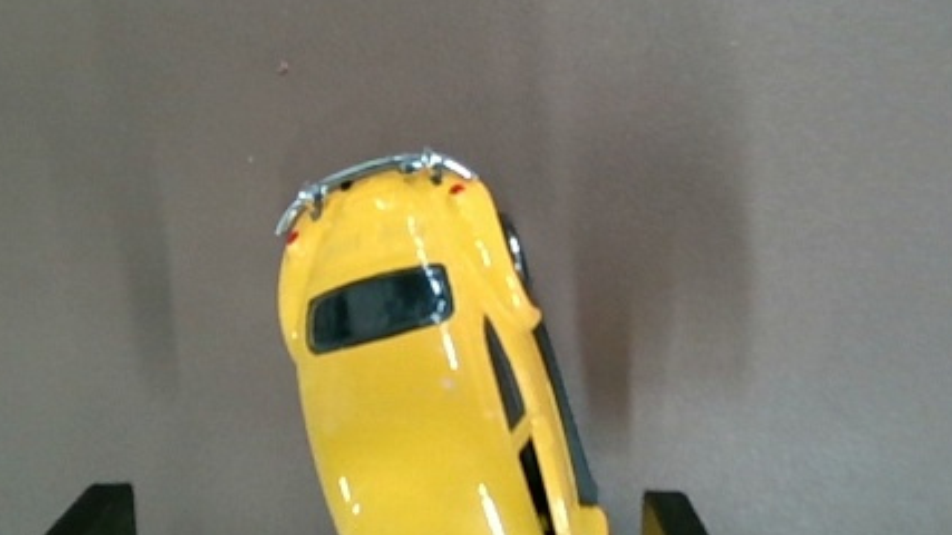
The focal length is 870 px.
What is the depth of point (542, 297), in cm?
17.1
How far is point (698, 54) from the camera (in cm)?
16.0
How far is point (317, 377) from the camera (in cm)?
15.0
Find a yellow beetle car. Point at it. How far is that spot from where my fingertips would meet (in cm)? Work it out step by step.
Where the fingertips would meet: pixel (396, 509), depth ≈ 16.4 cm
Yellow beetle car: pixel (455, 480), depth ≈ 14.6 cm
Ahead = object depth − fingertip depth = 14.6 − 16.4 = -1.8 cm
Right of the fingertips ≈ 1.1 cm
Down from the fingertips ≈ -1.1 cm
Straight-line distance = √(ahead² + right² + down²) = √((-1.8)² + 1.1² + (-1.1)²) = 2.4 cm
